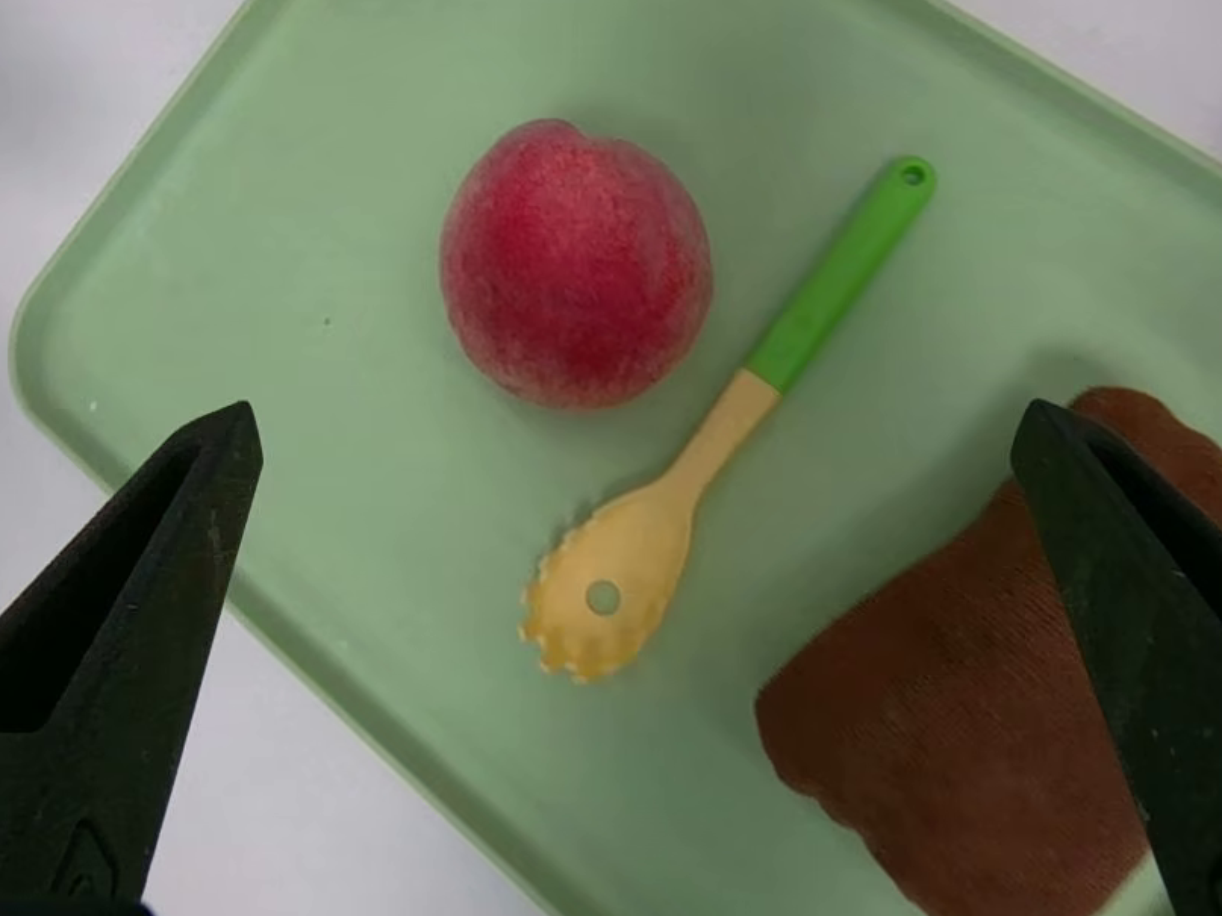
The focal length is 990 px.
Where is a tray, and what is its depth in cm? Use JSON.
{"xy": [300, 227], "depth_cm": 32.3}
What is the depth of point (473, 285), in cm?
24.3
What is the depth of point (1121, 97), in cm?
27.5
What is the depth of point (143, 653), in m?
0.084
